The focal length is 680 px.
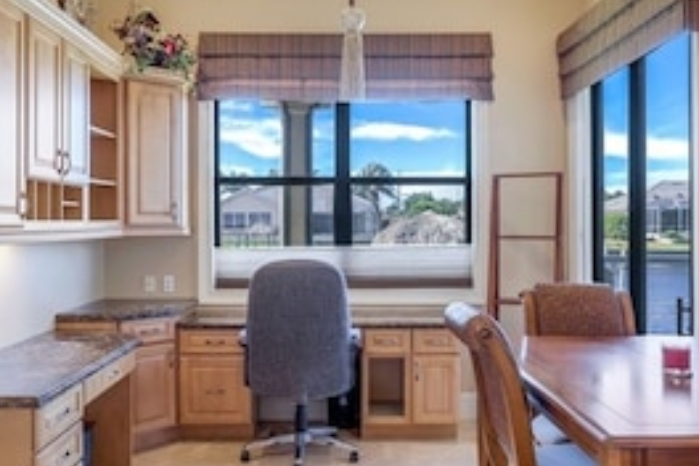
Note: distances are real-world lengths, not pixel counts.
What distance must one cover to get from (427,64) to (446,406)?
2.22 m

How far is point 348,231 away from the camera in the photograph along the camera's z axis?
477 centimetres

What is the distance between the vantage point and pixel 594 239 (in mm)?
4460

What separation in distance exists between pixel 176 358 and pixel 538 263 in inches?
98.0

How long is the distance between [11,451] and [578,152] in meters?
3.68

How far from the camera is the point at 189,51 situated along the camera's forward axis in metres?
4.37

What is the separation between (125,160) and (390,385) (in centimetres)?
224

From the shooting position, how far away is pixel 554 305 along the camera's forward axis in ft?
9.93

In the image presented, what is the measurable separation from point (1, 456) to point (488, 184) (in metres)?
3.38

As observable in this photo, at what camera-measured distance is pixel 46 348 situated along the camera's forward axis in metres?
3.14

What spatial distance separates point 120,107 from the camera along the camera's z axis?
12.7 feet

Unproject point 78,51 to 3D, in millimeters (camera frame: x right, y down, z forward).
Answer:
(-1318, -878, 3243)

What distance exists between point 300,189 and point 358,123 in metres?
0.62

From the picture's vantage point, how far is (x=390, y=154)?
15.7ft

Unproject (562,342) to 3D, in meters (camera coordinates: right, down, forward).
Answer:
(0.84, 0.44, 2.73)

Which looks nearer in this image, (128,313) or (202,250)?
(128,313)

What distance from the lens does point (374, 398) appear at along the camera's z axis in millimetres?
4558

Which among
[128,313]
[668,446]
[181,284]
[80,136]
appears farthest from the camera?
[181,284]

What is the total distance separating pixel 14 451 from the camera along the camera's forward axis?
2292 mm

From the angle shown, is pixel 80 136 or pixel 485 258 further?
pixel 485 258

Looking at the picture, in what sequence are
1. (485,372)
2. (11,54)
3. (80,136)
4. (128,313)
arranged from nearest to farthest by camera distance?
(485,372), (11,54), (80,136), (128,313)

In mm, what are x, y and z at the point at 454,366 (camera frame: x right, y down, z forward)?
(635, 821, 4207)

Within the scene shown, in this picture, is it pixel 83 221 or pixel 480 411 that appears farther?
pixel 83 221
